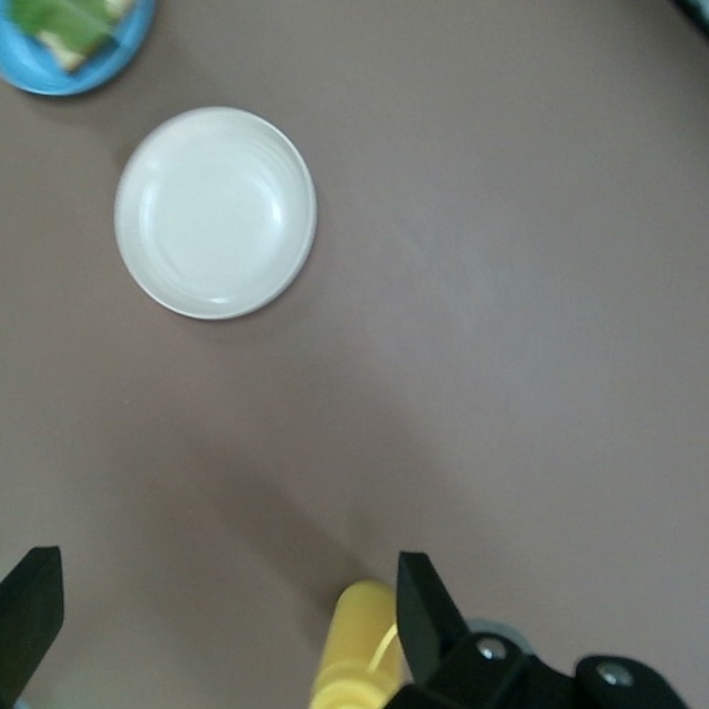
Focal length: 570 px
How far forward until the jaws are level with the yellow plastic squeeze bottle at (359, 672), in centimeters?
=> Around 21.6 cm
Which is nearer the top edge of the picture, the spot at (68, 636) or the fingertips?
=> The fingertips
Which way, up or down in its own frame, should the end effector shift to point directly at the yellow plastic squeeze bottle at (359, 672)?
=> Down
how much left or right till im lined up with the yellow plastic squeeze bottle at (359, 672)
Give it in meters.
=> Right 0.074 m
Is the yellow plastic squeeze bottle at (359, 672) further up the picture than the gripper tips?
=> No
